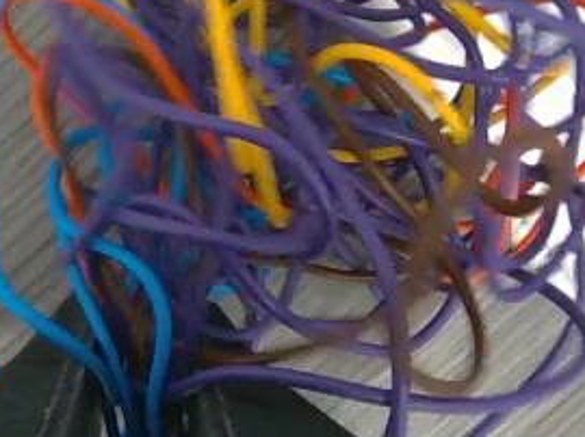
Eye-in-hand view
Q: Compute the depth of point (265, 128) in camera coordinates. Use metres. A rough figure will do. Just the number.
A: 0.11
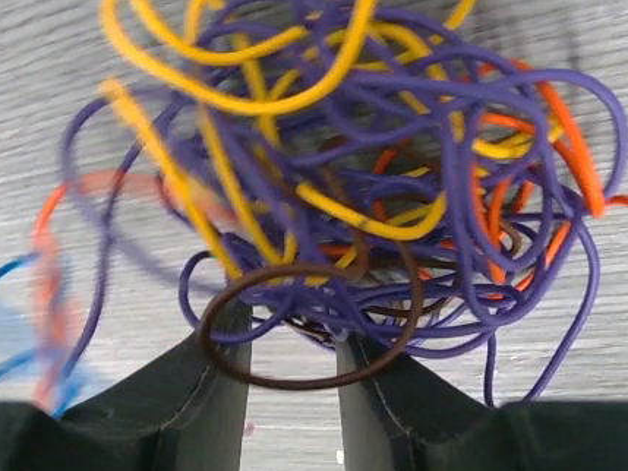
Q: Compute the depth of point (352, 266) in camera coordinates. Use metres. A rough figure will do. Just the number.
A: 0.11
